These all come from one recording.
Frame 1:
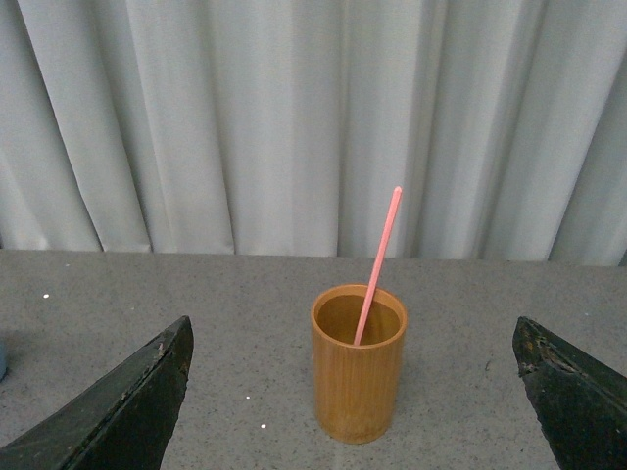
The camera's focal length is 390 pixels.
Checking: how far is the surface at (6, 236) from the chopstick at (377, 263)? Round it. Roughly 68cm.
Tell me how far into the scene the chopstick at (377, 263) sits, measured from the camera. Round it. Roughly 36cm.
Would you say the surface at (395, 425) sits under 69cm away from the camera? Yes.
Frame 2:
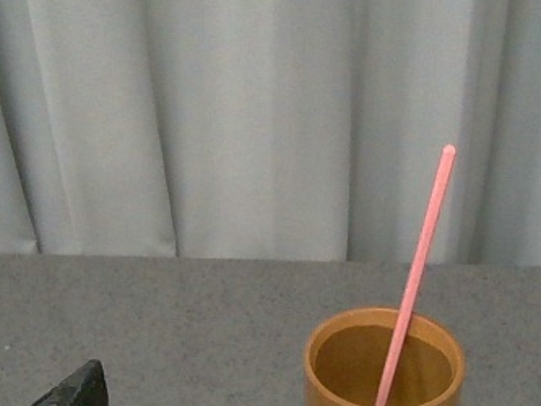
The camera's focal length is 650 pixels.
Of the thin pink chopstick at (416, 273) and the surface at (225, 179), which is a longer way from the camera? The surface at (225, 179).
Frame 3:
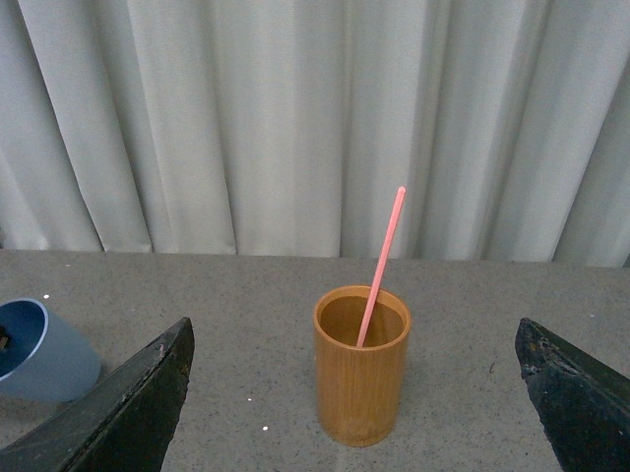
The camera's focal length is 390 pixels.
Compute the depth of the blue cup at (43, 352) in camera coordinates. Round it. Roughly 34cm.
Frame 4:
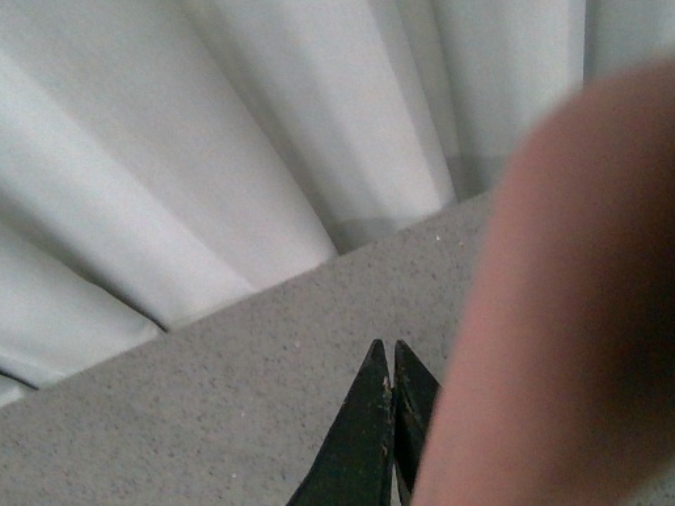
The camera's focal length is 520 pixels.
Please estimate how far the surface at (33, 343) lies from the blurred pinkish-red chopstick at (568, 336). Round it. Roughly 41cm.
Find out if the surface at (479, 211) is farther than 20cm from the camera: Yes.
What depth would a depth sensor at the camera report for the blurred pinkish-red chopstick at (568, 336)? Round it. Roughly 13cm.
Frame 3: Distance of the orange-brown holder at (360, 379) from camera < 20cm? No.
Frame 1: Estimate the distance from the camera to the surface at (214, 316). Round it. Roughly 52cm.
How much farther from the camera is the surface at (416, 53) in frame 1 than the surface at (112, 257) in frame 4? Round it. 9cm.
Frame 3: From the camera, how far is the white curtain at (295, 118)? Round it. Roughly 52cm.
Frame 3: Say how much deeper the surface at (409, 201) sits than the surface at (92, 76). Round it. Roughly 10cm.
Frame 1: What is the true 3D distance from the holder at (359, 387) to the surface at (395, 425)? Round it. Roughly 9cm.
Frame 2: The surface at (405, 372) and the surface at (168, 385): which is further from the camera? The surface at (168, 385).
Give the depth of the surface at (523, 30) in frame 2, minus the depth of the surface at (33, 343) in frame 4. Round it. 16cm.
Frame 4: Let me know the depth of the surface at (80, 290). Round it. Roughly 39cm.
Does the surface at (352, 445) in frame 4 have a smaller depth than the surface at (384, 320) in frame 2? Yes.
